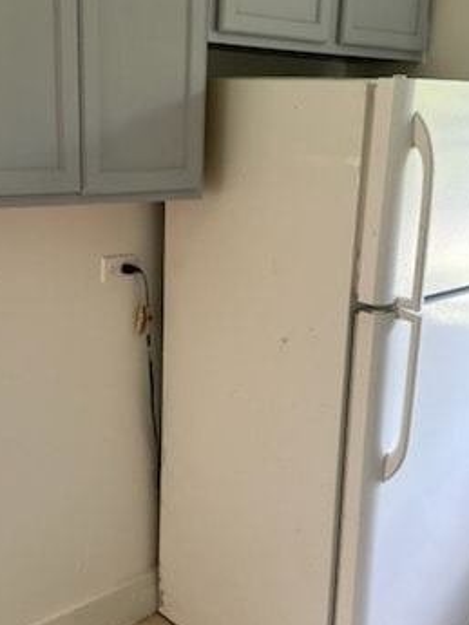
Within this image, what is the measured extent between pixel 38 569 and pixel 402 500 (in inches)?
40.0

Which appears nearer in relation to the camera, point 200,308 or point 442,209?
point 442,209

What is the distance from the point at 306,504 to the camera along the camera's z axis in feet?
6.41

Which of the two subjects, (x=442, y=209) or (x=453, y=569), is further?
(x=453, y=569)

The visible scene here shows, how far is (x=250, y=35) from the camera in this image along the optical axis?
195cm

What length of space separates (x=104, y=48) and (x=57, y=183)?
302 mm

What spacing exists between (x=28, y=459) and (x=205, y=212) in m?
0.80

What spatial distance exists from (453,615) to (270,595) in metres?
0.55

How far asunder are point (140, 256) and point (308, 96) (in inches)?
27.7

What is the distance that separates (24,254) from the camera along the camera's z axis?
1.98m

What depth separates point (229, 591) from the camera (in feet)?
7.30

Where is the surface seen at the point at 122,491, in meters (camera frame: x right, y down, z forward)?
(-0.33, 0.53, 2.35)

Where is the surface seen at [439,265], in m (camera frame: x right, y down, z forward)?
(0.47, -0.11, 1.83)

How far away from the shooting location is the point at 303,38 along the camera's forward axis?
6.83ft

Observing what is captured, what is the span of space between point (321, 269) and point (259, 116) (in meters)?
0.39

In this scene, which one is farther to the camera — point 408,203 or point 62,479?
point 62,479

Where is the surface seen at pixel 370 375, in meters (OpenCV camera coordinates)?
(0.30, 0.14, 1.78)

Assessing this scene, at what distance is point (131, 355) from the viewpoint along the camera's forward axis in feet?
7.44

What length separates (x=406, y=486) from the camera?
6.33 feet

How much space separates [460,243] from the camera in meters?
1.88

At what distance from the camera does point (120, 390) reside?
2.27 metres
